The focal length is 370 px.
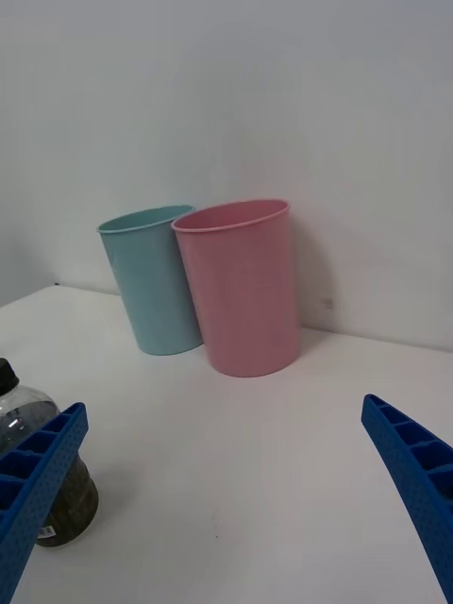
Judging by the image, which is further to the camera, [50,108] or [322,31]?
[50,108]

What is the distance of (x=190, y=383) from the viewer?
1.811 ft

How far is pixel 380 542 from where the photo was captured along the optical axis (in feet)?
0.990

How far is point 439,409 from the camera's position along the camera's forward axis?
420 mm

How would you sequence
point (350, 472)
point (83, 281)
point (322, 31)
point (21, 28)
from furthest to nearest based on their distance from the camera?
point (83, 281)
point (21, 28)
point (322, 31)
point (350, 472)

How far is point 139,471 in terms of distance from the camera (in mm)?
417

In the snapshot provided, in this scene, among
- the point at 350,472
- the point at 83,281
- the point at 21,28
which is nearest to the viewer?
the point at 350,472

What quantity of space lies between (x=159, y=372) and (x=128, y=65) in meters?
0.522

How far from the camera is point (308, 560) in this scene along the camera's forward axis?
0.983ft

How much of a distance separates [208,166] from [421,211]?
33.7cm

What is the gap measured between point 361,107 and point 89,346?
601mm

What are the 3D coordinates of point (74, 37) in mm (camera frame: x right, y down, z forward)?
(-273, -492, 672)

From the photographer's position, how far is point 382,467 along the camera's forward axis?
36.4cm

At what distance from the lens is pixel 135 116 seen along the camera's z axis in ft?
2.185

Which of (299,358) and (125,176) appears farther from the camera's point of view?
(125,176)

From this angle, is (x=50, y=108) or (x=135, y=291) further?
(x=50, y=108)

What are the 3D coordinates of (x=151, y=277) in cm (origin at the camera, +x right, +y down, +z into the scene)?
(-11.0, -4.2, 57.5)

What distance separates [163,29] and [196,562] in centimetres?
69.0

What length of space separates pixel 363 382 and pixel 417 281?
0.513 feet

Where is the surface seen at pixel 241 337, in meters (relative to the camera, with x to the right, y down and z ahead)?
(0.025, 0.045, 0.513)

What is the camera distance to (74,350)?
71.8 centimetres

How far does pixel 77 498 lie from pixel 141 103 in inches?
24.20

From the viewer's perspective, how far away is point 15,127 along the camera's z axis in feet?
2.991
